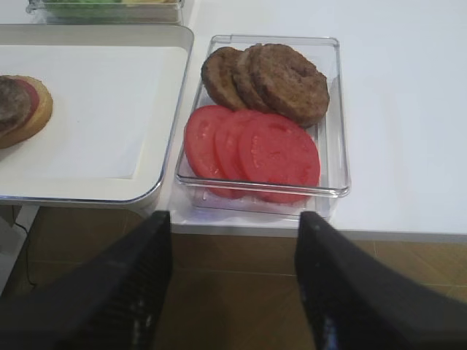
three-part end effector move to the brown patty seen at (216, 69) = Left 16 millimeters; up 27 millimeters; forward 241 millimeters.
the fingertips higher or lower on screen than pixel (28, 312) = Higher.
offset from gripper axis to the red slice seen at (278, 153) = Right 39 millimeters; down 37 millimeters.
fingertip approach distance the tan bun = 250 millimeters.
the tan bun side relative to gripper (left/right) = Left.
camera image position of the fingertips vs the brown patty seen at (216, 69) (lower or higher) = Lower.
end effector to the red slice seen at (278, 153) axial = 186 millimeters.
